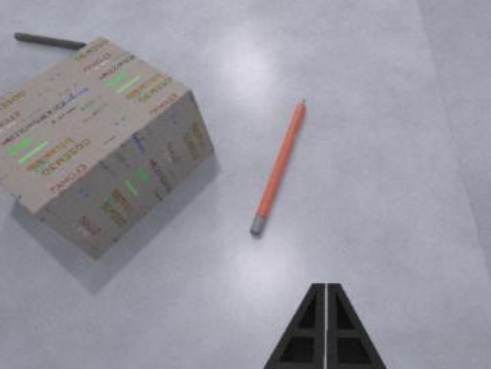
Input: hey which is further back, the box at column 90, row 143 or point column 279, row 162
Output: It's point column 279, row 162.
Input: What depth would a depth sensor at the camera report for point column 340, row 187? A rough figure will do.
Output: Its depth is about 0.31 m.
Input: How far away does point column 112, row 368 sit from the point where this was shot? A rough figure will do.
Output: About 0.27 m from the camera.
Input: From where the camera is, is point column 53, row 190 the more distant one compared to the pen at column 278, row 171? Return a boolean.
Output: False
Input: Kindly provide the distance between point column 114, row 85 and the pen at column 278, row 171. A rough figure will do.
Output: 0.14 m
